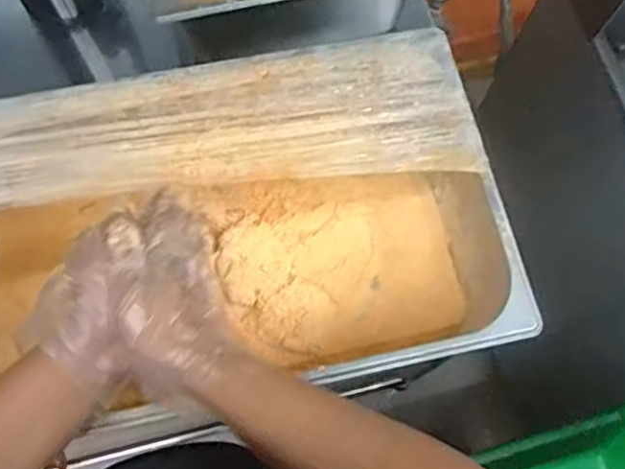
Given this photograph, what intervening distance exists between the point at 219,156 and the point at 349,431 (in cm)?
28.2

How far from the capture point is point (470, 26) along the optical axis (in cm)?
142.5

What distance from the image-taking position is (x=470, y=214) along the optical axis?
2.046 ft

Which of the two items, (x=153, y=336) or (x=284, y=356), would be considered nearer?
(x=153, y=336)

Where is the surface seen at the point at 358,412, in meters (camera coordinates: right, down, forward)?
(0.031, 0.118, 0.416)

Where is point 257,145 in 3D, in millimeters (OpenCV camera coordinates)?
(-51, -83, 585)

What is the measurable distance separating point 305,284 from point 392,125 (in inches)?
7.17

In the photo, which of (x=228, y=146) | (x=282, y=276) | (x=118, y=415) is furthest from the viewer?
(x=282, y=276)

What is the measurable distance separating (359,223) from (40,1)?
1.548ft

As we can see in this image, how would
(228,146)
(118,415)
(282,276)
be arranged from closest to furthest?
1. (118,415)
2. (228,146)
3. (282,276)

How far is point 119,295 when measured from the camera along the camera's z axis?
0.442m

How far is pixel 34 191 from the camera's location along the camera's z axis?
1.861 ft

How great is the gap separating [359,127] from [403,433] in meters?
0.298

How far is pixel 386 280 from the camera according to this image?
0.684 metres

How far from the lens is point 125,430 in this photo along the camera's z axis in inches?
19.64

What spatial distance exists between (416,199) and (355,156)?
14.6cm

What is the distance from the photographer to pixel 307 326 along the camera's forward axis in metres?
0.641

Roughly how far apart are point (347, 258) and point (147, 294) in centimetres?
29.9

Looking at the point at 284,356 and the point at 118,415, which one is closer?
the point at 118,415

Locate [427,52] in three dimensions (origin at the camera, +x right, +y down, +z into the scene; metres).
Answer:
(0.113, -0.180, 0.616)

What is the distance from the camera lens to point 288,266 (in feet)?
2.174

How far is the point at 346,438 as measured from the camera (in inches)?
16.25

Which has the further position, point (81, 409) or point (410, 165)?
point (410, 165)
